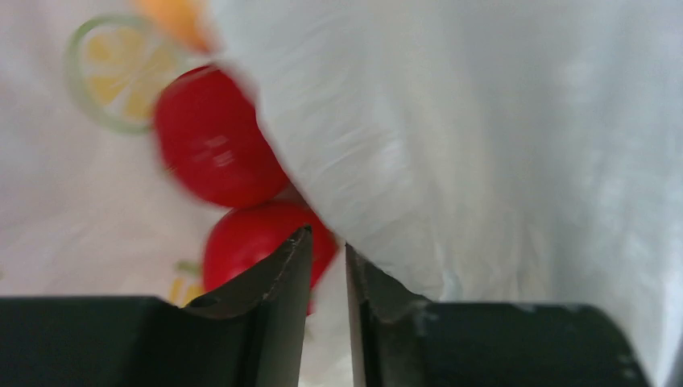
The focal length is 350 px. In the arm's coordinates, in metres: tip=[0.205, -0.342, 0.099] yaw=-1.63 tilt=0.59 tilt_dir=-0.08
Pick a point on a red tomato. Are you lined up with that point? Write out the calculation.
Red tomato: at (252, 230)
Spot straight below the gripper: (330, 183)
Gap right in the image ~ -0.039 m
Gap up in the image ~ -0.008 m
Image right, in the arm's axes = (cos(yaw), sin(yaw)) = (cos(-1.63), sin(-1.63)) = (-0.059, -0.998)
Image up, in the arm's axes = (-sin(yaw), cos(yaw)) = (0.998, -0.059)
Move = gap right * image right + gap up * image up = -0.039 * (-0.059, -0.998) + (-0.008) * (0.998, -0.059) = (-0.006, 0.039) m
New position = tip + move = (0.205, -0.342) + (-0.006, 0.039) = (0.199, -0.303) m
Length of the move = sqrt((-0.006)**2 + 0.039**2) = 0.039 m
Lined up (within 0.02 m)? 0.039 >= 0.02, so no
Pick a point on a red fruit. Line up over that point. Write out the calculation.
Red fruit: at (217, 153)
Spot straight below the gripper: (330, 183)
Gap right in the image ~ -0.051 m
Gap up in the image ~ 0.032 m
Image right, in the arm's axes = (cos(yaw), sin(yaw)) = (cos(-1.63), sin(-1.63)) = (-0.059, -0.998)
Image up, in the arm's axes = (-sin(yaw), cos(yaw)) = (0.998, -0.059)
Move = gap right * image right + gap up * image up = -0.051 * (-0.059, -0.998) + 0.032 * (0.998, -0.059) = (0.035, 0.049) m
New position = tip + move = (0.205, -0.342) + (0.035, 0.049) = (0.240, -0.293) m
Length of the move = sqrt(0.035**2 + 0.049**2) = 0.060 m
Lined up to begin with (within 0.02 m)? 0.060 >= 0.02, so no
